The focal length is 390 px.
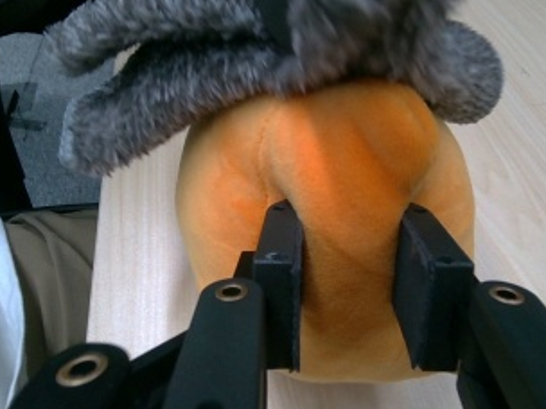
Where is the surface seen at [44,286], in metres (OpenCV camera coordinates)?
(-0.159, 0.057, 0.287)

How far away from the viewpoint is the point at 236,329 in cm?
6.0

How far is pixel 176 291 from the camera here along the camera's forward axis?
20.4 centimetres

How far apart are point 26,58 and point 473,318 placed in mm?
1715

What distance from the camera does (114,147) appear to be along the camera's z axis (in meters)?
0.114

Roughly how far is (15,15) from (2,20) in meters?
0.011

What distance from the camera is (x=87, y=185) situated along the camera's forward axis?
3.592 ft

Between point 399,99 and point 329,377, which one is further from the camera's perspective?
point 329,377

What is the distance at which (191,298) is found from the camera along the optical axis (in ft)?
0.661

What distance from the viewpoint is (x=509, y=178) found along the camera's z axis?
251mm

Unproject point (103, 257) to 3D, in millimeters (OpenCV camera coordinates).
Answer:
(-89, 28, 216)

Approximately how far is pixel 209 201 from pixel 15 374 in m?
0.235

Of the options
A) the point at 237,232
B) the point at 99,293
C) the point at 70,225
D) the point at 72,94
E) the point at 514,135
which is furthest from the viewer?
the point at 72,94

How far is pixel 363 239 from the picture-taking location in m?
0.085

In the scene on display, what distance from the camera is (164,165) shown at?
0.834 ft

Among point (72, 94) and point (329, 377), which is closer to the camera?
point (329, 377)

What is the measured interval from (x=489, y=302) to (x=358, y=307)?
3.4cm
